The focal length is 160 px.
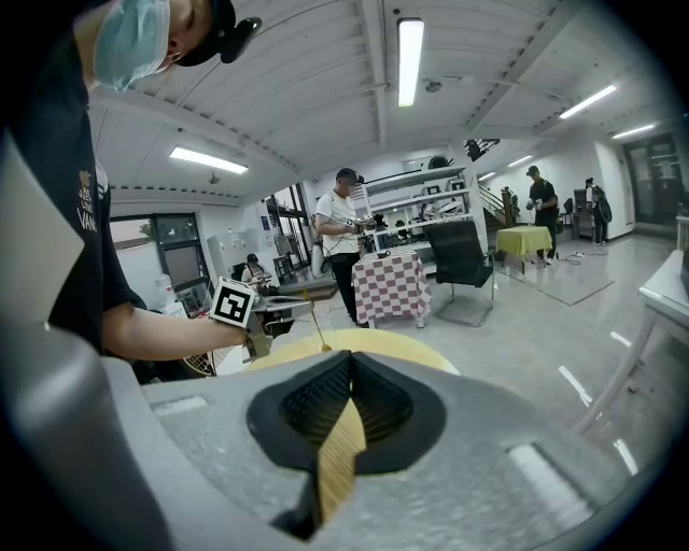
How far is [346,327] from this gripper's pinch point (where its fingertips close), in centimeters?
197.1

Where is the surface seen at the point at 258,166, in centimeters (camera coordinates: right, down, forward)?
(-175.9, -209.2, 268.6)

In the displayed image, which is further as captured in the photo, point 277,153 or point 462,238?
point 277,153

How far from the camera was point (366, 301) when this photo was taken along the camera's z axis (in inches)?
63.08

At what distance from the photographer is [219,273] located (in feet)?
9.789

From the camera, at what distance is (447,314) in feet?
5.314

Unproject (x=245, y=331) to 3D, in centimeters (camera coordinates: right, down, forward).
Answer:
(-17.9, 10.8, 25.2)

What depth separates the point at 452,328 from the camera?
1.397 m

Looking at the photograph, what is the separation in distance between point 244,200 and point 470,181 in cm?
522.7

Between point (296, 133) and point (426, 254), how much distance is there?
132.05 inches

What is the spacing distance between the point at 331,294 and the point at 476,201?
10.945ft

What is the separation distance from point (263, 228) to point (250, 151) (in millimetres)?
2995

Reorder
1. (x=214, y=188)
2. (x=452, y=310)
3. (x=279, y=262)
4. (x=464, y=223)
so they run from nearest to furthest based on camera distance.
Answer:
1. (x=464, y=223)
2. (x=452, y=310)
3. (x=214, y=188)
4. (x=279, y=262)

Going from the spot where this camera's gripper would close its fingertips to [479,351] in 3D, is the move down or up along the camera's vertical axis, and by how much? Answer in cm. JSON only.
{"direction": "down", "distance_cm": 59.9}

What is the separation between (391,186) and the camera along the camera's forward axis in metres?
2.937

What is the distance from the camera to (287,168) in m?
2.941

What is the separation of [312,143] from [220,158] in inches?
66.29

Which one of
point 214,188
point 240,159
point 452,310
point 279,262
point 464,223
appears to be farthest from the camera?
point 279,262

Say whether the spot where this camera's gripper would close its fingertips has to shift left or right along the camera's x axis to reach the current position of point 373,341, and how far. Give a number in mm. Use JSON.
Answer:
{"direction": "right", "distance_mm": 84}

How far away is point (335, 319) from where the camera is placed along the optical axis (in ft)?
7.459

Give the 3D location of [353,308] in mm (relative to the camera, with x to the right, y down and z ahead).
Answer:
(77, 451, 1943)

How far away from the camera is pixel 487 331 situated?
118.0 centimetres

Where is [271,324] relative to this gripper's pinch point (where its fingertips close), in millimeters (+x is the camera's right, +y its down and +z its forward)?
(-143, 53, 192)

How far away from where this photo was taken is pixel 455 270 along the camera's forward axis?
4.511ft

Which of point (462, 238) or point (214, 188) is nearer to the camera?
point (462, 238)

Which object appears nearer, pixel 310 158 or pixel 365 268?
pixel 365 268

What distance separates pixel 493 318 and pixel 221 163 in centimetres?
379.3
